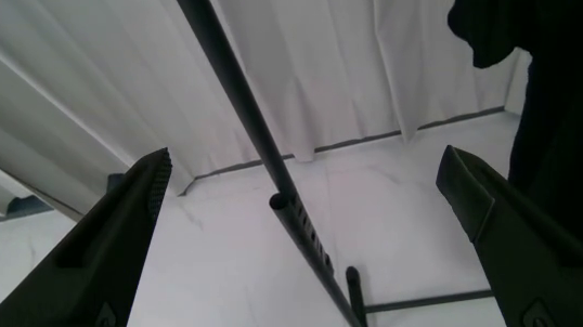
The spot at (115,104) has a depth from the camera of 1.127 m.
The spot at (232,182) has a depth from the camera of 1.461 m.
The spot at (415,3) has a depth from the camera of 1.000 m.
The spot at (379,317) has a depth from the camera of 1.011 m.
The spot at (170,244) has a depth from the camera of 1.362 m.
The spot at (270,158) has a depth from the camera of 0.394 m.
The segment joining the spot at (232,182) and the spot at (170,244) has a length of 0.345 m.
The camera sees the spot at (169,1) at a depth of 0.901 m.
